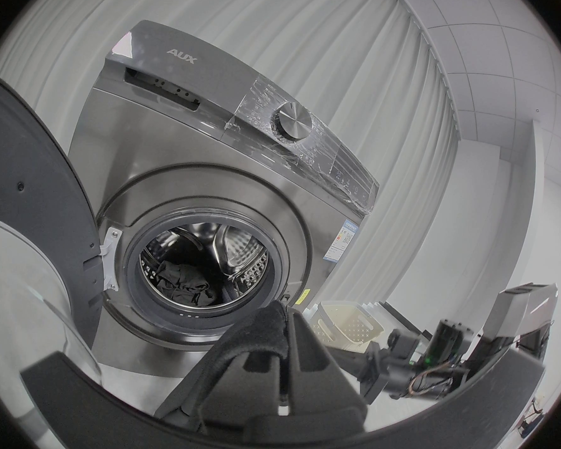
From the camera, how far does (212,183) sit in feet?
0.759

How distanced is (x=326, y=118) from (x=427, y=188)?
1466mm

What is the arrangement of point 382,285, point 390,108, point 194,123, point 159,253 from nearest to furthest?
point 194,123 < point 159,253 < point 390,108 < point 382,285

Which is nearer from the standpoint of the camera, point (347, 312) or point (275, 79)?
point (275, 79)

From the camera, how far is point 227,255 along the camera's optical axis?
2.011 feet

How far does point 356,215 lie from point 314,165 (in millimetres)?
189

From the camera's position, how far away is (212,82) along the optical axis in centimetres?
16.2

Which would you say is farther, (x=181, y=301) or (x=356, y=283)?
(x=356, y=283)

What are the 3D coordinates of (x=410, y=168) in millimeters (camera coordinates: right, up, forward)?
(1066, 457, 1087)

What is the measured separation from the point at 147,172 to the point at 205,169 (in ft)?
0.278

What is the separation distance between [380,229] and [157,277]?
55.53 inches

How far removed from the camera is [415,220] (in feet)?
4.717

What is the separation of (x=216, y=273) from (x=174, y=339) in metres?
0.310

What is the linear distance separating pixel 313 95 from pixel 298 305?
893mm

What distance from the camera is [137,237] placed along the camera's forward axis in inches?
8.09

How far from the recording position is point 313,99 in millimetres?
676

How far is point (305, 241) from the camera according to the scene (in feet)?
1.145

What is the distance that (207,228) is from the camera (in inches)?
21.16

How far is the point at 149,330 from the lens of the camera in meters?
0.269

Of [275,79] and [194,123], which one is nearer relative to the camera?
[194,123]

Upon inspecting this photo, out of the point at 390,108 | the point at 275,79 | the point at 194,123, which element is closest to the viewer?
the point at 194,123

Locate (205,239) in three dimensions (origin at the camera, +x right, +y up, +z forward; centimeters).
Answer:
(-26.5, -5.5, 55.0)

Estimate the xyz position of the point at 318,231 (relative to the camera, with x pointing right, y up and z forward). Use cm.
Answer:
(8.2, -1.6, 34.8)
